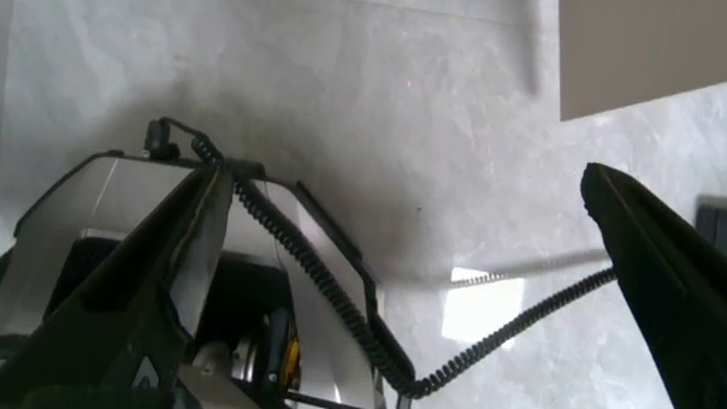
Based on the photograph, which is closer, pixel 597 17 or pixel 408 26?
pixel 597 17

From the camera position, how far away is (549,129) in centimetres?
70.5

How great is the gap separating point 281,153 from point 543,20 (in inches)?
17.94

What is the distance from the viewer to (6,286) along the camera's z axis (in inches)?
20.88

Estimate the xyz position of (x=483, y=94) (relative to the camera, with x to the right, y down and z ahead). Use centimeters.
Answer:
(18.7, -17.1, 71.0)

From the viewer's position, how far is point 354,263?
1.900 feet

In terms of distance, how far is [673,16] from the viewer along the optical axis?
0.327 m

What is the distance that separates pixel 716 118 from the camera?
67.7 cm

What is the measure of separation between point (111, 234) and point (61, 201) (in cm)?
7.1

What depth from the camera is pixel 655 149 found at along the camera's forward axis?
69.1cm

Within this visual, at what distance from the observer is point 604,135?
27.44 inches

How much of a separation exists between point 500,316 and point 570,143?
0.959 ft

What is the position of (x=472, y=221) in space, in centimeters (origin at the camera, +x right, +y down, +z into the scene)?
(17.3, 2.7, 73.2)

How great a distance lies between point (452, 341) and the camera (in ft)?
2.481

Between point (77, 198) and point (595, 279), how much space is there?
0.719 metres

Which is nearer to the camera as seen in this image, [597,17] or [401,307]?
[597,17]

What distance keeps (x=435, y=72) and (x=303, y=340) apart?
0.438m

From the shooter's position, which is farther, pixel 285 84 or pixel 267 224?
pixel 285 84

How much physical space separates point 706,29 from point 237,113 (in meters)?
0.626

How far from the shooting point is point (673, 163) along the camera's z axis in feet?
2.264

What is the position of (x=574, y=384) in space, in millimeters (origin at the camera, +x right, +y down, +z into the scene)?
(338, 287, 743)
